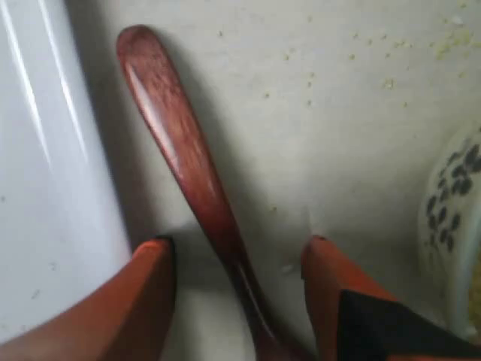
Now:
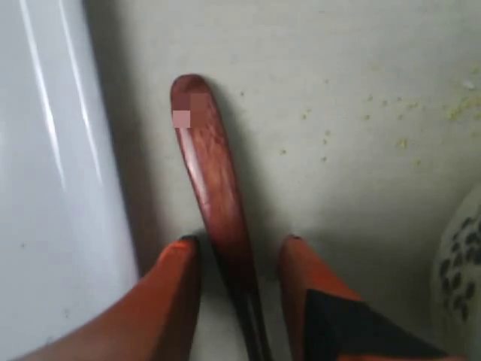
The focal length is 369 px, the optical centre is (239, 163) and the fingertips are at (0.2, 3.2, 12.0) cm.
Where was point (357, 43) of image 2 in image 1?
out of view
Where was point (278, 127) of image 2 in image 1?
[260, 69]
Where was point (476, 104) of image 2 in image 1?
[464, 42]
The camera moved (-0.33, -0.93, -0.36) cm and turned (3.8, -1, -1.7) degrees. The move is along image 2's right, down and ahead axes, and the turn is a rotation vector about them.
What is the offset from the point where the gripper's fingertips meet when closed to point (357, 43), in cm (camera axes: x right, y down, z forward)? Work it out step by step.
Match in image 1: out of view, so can't triangulate
Depth ~ 11.7 cm
Right of the camera = (x - centre x) * depth / focal length = (357 - 239) * 11.7 / 369 = 3.7 cm
Down from the camera = (y - centre y) * depth / focal length = (43 - 163) * 11.7 / 369 = -3.8 cm
From the fingertips = (right, down, depth) - fingertips = (3.7, -3.8, 11.7) - (0.2, 3.2, 12.0) = (3.5, -7.0, -0.3) cm
If I closed now, would that point be between the fingertips? no
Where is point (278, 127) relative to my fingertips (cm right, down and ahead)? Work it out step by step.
Match in image 1: (260, 69)
Lens distortion: small
Without the rotation = (260, 69) rotated by (-3.8, 1, 1.7) degrees = (269, 95)
Shift in y = 95 - 127 = -32 px
Pixels from centre = 95 - 163 = -68 px
Depth = (focal length * move down - pixels from centre * move ahead) / shift = (369 * (-0.93) - (-68) * (-0.36)) / (-32) = (-343.17 - 24.48) / (-32) = -367.65 / (-32) = 11.5 cm
Right of the camera = (x - centre x) * depth / focal length = (278 - 239) * 11.5 / 369 = 1.2 cm
Down from the camera = (y - centre y) * depth / focal length = (127 - 163) * 11.5 / 369 = -1.1 cm
From the fingertips = (right, down, depth) - fingertips = (1.2, -1.1, 11.5) - (0.2, 3.2, 12.0) = (1.0, -4.3, -0.5) cm
If I closed now, would that point be between the fingertips? no
